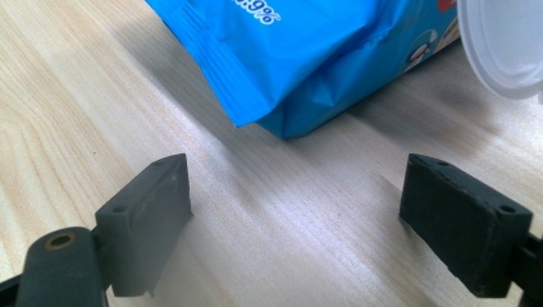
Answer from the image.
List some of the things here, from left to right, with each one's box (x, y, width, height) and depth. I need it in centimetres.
blue plastic snack package: [147, 0, 311, 138]; 8.1 cm
white plastic lid: [457, 0, 86, 100]; 8.8 cm

